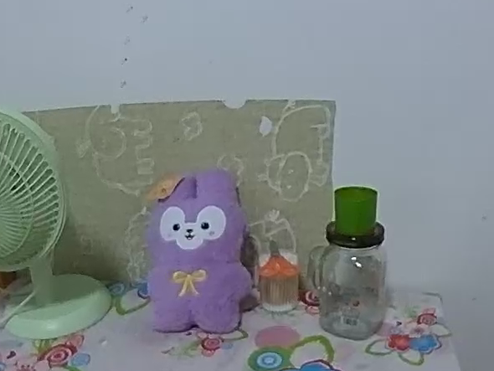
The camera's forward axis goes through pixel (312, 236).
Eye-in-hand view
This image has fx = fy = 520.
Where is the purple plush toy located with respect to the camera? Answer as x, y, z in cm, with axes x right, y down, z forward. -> -14.5, 4.3, 66.8
